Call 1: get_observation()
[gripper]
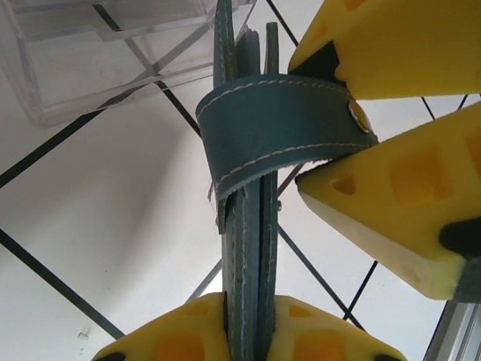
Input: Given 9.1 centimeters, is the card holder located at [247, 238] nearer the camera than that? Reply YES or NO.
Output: YES
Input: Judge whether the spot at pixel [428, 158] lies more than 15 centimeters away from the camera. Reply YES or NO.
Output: NO
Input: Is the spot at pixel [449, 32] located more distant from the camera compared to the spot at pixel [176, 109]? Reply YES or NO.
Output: NO
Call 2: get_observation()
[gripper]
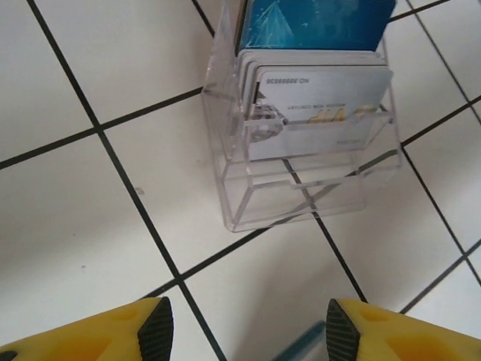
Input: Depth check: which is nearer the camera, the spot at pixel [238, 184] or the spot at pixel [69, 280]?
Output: the spot at pixel [69, 280]
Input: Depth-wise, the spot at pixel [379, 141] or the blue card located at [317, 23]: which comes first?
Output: the blue card located at [317, 23]
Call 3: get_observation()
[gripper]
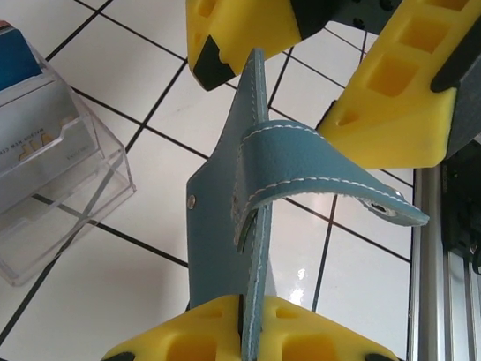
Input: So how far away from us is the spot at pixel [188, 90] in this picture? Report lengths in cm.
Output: approximately 35.4 centimeters
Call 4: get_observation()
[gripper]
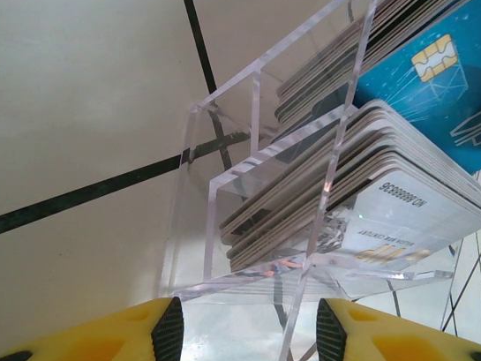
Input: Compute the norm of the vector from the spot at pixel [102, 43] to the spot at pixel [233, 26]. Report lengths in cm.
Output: approximately 5.4 centimeters
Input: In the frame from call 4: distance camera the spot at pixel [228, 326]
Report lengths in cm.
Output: approximately 12.2 centimeters
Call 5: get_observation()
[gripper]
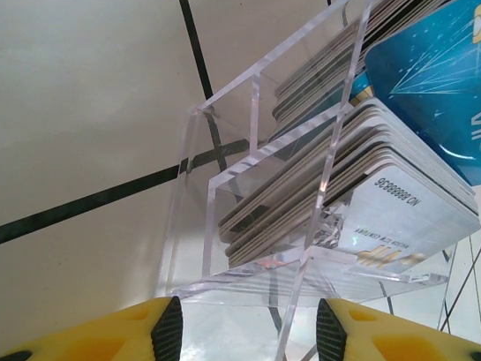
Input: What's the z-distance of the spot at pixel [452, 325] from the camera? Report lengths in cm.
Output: approximately 30.5 centimeters
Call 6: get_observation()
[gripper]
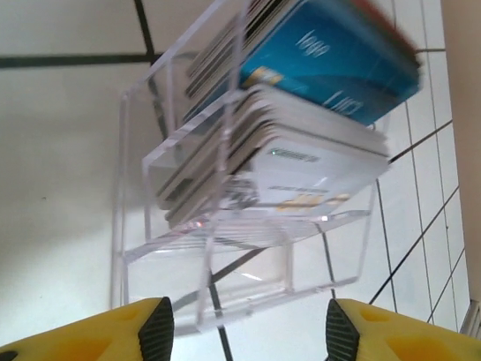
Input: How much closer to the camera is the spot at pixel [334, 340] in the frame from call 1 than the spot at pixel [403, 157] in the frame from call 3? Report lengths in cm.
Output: 3.6 centimeters
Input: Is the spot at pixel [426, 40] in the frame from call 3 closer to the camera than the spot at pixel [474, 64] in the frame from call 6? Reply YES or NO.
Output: YES
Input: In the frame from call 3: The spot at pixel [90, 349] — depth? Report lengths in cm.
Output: approximately 22.2 centimeters
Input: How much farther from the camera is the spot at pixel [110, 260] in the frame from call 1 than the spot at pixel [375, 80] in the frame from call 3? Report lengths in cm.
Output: 6.3 centimeters
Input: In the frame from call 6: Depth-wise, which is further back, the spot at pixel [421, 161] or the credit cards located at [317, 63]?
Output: the spot at pixel [421, 161]
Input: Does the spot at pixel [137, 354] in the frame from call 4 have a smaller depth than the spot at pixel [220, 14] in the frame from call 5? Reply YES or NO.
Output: YES
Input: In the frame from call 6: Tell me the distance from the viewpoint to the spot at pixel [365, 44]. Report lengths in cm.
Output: approximately 10.6 centimeters
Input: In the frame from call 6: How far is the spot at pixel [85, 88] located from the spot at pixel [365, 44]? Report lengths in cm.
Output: approximately 9.4 centimeters
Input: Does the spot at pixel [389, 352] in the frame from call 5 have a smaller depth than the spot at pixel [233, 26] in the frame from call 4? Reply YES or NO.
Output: YES
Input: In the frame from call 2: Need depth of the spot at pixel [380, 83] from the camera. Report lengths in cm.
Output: approximately 20.5 centimeters
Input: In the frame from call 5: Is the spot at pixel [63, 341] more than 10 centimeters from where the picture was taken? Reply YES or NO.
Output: NO
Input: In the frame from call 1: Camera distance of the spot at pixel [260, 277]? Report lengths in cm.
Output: approximately 7.0 centimeters
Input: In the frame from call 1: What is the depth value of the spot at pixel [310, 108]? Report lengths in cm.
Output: approximately 7.5 centimeters
